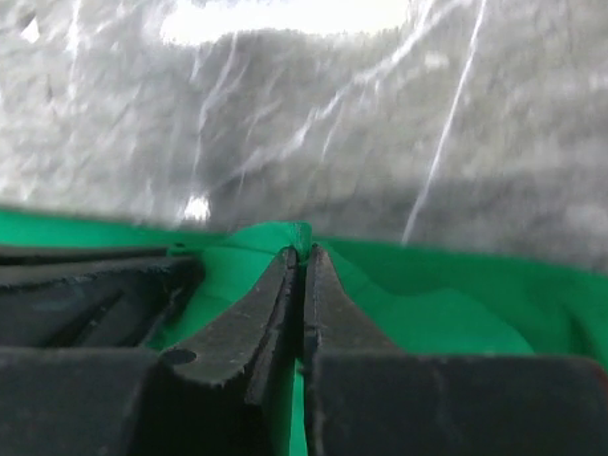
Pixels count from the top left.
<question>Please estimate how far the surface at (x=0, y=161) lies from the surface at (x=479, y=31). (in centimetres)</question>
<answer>The distance is about 26.7cm.</answer>
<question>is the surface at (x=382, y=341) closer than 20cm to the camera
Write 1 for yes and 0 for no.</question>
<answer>1</answer>
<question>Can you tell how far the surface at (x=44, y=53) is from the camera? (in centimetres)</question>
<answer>The camera is 26.3cm from the surface at (x=44, y=53).</answer>
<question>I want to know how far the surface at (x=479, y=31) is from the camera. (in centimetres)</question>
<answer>It's 18.6cm away.</answer>
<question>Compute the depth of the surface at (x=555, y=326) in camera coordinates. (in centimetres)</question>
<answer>The camera is 19.8cm from the surface at (x=555, y=326).</answer>
